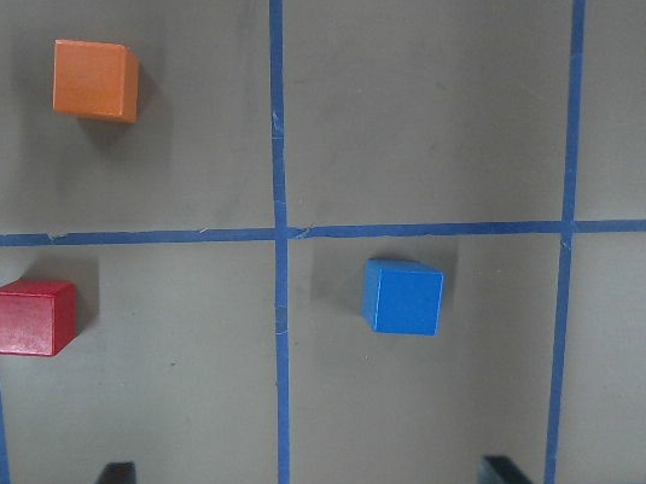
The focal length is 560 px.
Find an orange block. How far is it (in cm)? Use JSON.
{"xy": [94, 75], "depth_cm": 39.1}
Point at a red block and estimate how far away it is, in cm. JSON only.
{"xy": [33, 312], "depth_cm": 41.8}
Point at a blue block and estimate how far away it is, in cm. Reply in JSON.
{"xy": [402, 290], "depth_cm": 42.2}
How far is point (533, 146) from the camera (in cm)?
45.4
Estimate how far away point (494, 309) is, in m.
0.475
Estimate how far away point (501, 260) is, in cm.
46.8
